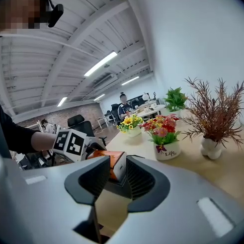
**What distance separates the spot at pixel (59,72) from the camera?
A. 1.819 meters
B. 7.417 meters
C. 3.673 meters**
A.

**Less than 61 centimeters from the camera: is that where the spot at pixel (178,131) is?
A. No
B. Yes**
B.

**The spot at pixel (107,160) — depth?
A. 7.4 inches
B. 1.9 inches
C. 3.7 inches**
C.

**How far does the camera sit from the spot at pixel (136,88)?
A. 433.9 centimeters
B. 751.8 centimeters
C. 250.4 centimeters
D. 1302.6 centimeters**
A.

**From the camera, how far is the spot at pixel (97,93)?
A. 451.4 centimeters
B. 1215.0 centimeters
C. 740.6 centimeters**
A.

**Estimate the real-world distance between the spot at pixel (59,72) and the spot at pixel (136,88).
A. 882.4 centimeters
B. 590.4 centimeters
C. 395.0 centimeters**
C.

